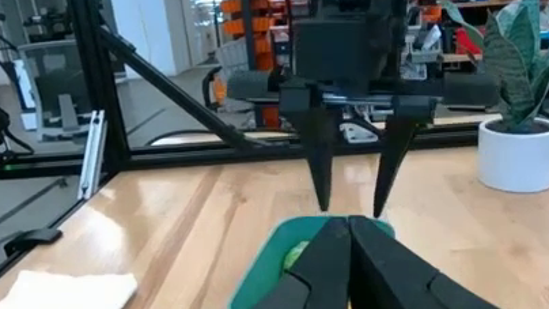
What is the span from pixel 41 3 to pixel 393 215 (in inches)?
198.42

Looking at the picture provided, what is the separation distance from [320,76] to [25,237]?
46.4 cm

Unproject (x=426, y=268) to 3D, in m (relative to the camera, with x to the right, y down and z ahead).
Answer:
(0.026, 0.019, 0.074)

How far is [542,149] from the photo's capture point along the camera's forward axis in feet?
1.674

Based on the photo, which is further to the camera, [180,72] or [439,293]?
[180,72]

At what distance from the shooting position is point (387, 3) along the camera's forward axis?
280 mm

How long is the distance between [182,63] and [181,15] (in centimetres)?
50.1

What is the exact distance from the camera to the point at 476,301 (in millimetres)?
62

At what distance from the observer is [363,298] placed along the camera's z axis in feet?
0.276

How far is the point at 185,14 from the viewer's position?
4.796 m

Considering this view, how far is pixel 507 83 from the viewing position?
1.665ft

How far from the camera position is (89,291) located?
1.367 feet

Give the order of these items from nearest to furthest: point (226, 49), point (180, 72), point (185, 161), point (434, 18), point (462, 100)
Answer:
point (462, 100), point (185, 161), point (434, 18), point (226, 49), point (180, 72)

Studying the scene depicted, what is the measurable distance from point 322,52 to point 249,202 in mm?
369

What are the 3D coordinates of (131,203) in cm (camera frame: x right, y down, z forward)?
(-20.0, 6.9, 63.2)

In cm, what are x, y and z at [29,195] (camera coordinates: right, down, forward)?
(-165.0, 27.5, 307.4)

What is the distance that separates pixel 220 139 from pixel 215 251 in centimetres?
35.0

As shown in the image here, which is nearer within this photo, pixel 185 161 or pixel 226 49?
pixel 185 161

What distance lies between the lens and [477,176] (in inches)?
22.82

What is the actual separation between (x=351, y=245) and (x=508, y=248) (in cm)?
40.4

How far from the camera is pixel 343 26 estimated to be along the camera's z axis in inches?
9.47

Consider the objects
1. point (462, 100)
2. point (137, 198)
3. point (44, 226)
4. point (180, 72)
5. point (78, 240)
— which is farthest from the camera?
point (180, 72)

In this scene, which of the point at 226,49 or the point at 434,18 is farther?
the point at 226,49
